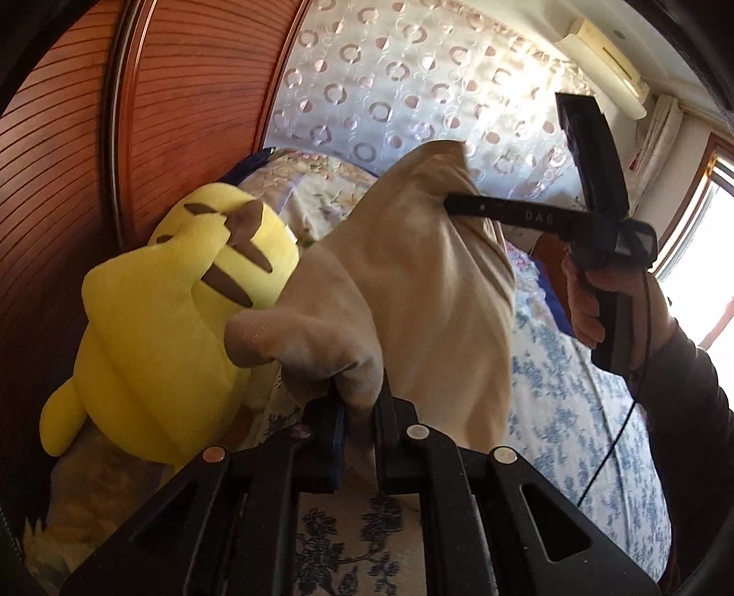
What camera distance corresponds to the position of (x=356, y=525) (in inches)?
4.37

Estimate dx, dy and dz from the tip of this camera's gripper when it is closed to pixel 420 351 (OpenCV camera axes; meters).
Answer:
(0.033, -0.011, 0.020)

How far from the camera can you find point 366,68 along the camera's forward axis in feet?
4.216

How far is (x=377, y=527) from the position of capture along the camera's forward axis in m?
0.112

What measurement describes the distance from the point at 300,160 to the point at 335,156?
860 millimetres

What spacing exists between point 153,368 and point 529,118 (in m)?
2.189

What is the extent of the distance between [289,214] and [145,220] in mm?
372

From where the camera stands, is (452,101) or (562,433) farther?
(452,101)

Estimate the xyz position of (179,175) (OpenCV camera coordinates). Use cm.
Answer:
(-42.0, -30.9, 51.0)

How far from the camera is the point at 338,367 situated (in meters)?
0.093

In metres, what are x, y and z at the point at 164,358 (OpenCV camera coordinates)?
(-0.154, 0.039, 0.184)

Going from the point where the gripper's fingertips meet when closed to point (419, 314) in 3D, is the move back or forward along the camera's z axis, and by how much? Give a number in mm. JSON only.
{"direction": "forward", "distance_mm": 28}

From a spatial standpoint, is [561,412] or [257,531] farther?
[561,412]

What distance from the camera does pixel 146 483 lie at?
200 mm

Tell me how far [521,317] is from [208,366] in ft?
1.099

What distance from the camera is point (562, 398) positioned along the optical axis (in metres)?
0.228

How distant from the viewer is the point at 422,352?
15.2 cm

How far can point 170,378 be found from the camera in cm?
18.4

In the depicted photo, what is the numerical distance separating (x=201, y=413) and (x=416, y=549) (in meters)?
0.190

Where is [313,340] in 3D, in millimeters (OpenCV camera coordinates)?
(-15, 11, 93)

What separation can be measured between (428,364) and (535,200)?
2.191 meters

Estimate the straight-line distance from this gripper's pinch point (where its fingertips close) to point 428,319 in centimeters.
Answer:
5.5

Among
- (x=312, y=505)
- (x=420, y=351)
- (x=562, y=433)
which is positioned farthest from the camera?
(x=562, y=433)

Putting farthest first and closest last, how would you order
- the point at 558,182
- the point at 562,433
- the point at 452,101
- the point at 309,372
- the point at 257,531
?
1. the point at 558,182
2. the point at 452,101
3. the point at 562,433
4. the point at 309,372
5. the point at 257,531

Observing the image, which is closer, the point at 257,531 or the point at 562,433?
the point at 257,531

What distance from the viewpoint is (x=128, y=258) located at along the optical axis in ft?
0.610

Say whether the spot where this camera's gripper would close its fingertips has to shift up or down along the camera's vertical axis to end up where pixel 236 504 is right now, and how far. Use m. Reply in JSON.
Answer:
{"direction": "down", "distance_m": 0.020}
